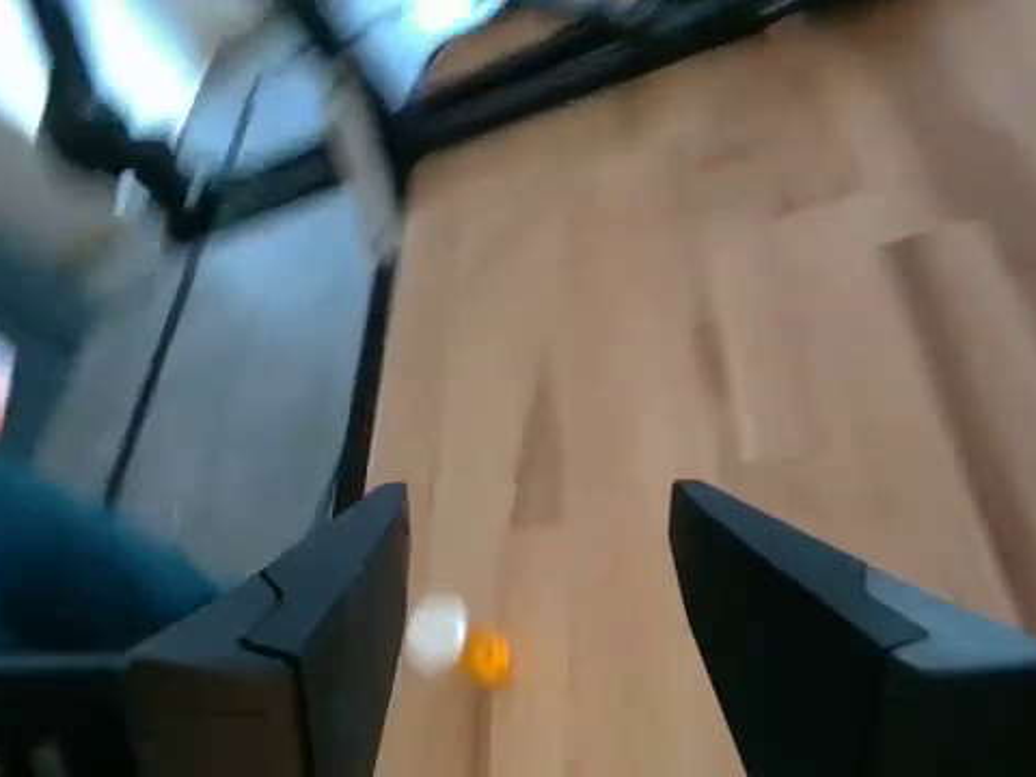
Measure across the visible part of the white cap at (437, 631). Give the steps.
Physical size: about 3.3 cm
Opposite edges: (437, 594), (437, 674)
Apparent size = 674 - 594 = 80 px
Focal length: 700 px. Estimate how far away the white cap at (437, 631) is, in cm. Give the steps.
Depth = focal length * physical size / apparent size = 700 * 3.3 / 80 = 28.9 cm
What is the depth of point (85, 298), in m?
2.601
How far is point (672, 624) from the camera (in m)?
0.315
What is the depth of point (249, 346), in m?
2.019
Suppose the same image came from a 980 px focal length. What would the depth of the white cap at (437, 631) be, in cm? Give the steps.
Depth = focal length * physical size / apparent size = 980 * 3.3 / 80 = 40.4 cm
